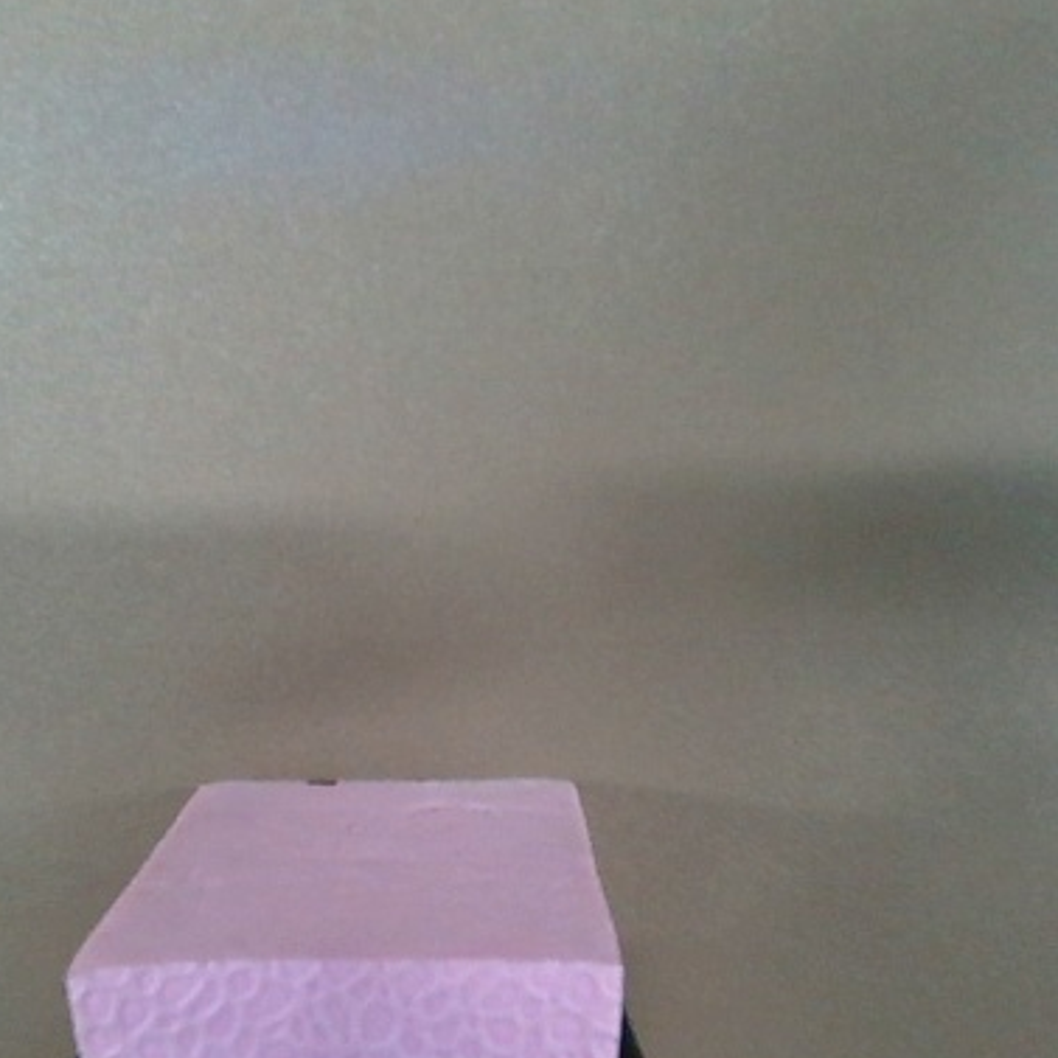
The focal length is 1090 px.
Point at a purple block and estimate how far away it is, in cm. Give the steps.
Pixel: (343, 997)
Opposite edges: (79, 1046), (615, 1046)
Apparent span = 615 - 79 = 536 px
Actual span ≈ 5.7 cm
Distance = focal length × actual span / apparent span = 1090 × 5.7 / 536 = 11.6 cm
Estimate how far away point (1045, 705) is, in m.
0.17
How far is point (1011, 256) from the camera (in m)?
0.15
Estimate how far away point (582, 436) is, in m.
0.16
